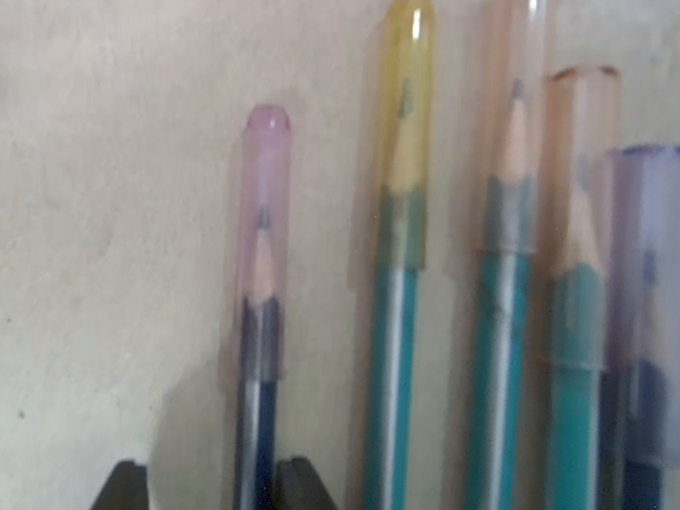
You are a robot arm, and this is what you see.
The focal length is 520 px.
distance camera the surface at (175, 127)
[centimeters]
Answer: 10.3 centimeters
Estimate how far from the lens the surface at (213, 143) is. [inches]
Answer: 4.1 inches
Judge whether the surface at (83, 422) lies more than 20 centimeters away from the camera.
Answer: no
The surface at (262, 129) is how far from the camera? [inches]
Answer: 4.0 inches
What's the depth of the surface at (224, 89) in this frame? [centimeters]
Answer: 10.4 centimeters
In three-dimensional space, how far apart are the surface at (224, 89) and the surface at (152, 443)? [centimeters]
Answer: 6.9 centimeters
